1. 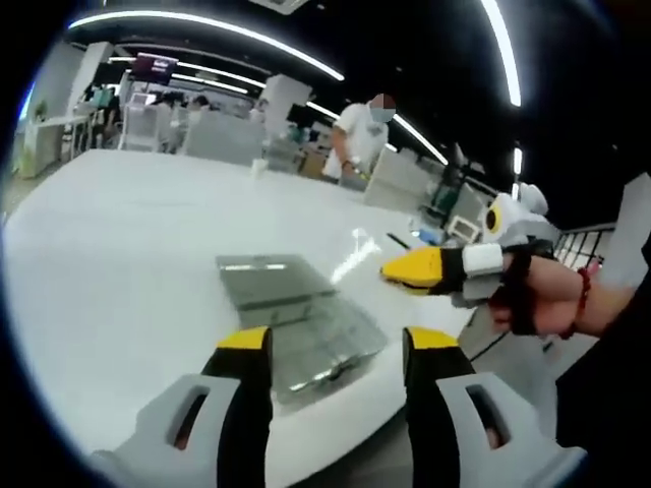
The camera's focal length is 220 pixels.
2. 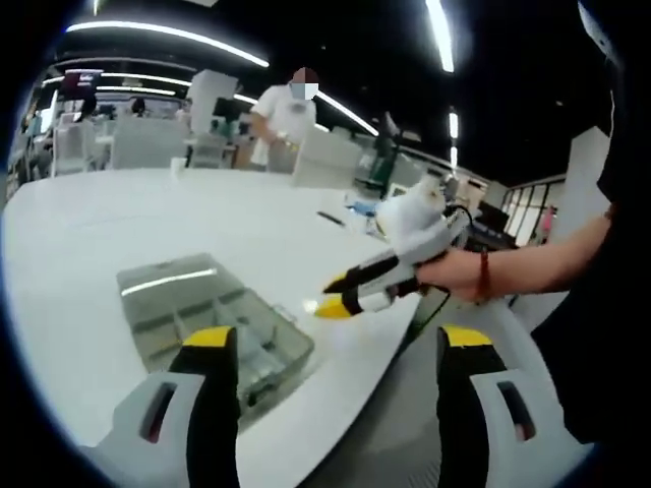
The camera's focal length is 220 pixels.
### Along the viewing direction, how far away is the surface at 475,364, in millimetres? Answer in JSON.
{"estimate_mm": 65}

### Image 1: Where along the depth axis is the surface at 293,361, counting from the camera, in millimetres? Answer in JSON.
{"estimate_mm": 233}

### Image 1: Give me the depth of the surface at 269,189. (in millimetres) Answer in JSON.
{"estimate_mm": 830}

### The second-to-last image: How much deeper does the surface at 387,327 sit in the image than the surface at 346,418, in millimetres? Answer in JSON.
{"estimate_mm": 175}

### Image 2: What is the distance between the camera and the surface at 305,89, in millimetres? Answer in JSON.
{"estimate_mm": 1333}

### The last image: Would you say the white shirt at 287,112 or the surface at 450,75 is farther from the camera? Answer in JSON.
{"estimate": "surface at 450,75"}

